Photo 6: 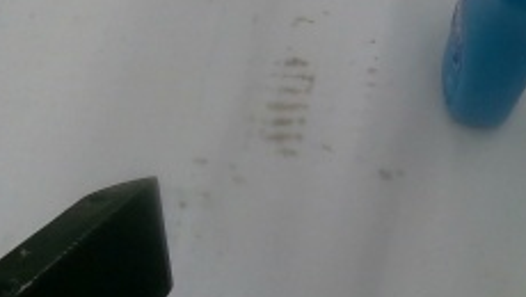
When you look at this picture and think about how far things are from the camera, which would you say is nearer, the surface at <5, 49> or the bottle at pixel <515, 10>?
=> bottle at pixel <515, 10>
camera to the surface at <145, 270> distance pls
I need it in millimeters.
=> 88
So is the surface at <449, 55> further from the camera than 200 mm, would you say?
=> yes
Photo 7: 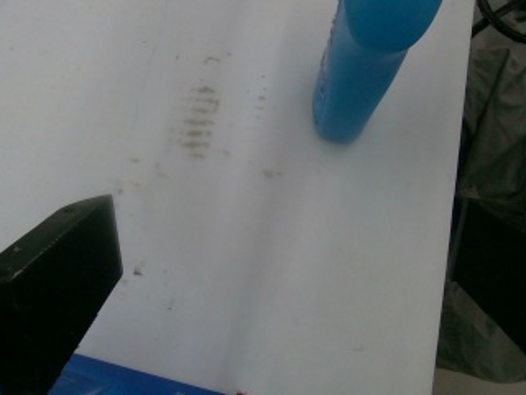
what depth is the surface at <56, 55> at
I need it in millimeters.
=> 354
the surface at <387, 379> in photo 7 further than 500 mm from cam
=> no
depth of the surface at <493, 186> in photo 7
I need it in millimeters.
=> 448
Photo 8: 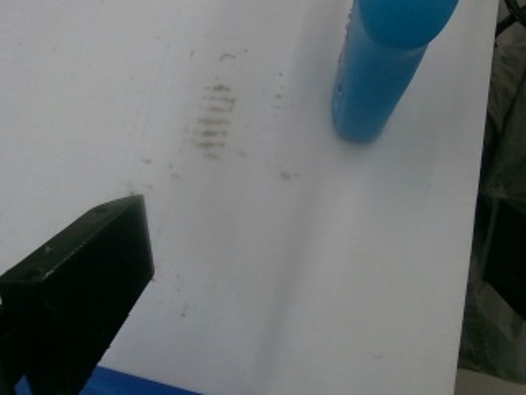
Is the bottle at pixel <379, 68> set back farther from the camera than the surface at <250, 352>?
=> no
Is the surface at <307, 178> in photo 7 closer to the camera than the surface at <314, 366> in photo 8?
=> no
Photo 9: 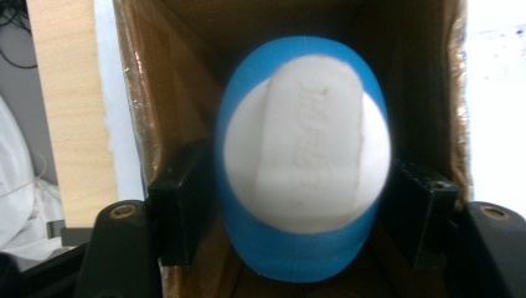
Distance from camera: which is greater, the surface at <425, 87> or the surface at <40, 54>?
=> surface at <40, 54>
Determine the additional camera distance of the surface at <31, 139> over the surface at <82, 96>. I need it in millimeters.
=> 738
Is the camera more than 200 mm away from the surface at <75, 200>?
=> yes
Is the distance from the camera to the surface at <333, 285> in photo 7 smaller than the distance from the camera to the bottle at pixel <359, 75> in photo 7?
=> no
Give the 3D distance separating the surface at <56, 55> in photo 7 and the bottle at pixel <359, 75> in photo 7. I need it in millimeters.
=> 309
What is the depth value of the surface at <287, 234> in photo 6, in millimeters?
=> 323
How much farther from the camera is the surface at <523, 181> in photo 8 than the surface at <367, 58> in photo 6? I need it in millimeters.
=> 63
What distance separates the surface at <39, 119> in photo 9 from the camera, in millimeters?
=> 1011
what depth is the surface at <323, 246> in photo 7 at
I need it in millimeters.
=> 311
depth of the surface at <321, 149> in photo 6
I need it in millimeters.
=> 335
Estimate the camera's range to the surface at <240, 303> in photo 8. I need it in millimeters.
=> 294
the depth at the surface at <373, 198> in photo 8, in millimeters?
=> 299
